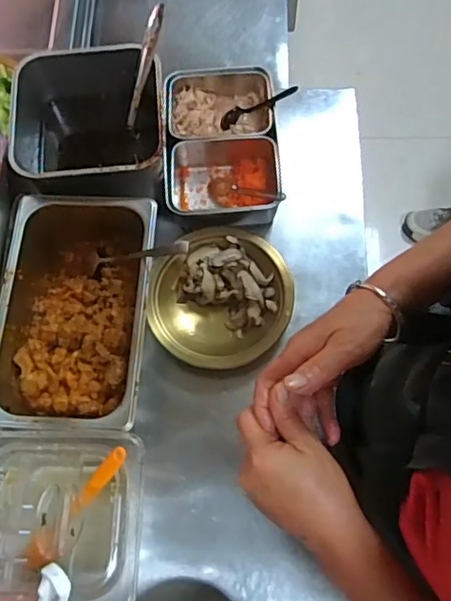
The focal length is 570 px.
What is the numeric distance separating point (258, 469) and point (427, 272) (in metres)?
0.20

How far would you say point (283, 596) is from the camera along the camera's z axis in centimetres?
60.1

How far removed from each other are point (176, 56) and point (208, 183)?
0.802 ft

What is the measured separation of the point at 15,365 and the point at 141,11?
23.98 inches

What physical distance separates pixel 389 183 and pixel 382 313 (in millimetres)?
1317

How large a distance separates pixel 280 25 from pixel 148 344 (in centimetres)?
55.2

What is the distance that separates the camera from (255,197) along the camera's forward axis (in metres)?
0.71

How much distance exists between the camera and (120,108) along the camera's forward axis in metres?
0.76

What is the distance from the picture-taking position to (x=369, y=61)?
176.3 cm

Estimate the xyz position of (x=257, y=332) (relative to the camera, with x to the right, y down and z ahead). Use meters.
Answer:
(0.039, 0.038, 0.683)

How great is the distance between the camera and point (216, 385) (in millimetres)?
675

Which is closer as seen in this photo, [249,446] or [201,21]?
[249,446]

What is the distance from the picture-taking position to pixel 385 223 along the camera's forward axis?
163.7 centimetres

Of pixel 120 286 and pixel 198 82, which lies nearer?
pixel 120 286

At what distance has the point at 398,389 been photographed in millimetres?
518

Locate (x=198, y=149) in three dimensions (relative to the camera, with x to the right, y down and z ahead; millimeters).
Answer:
(-36, -205, 758)

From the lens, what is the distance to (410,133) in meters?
1.72

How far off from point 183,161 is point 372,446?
1.450 ft

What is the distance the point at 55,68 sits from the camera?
0.70 meters

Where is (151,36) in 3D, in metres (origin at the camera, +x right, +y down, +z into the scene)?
(-0.088, -0.316, 0.665)

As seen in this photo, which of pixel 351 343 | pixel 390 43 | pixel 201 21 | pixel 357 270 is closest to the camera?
pixel 351 343

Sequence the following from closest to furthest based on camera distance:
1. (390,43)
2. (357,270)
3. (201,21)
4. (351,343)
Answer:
(351,343)
(357,270)
(201,21)
(390,43)

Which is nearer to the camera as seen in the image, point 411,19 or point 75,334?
point 75,334
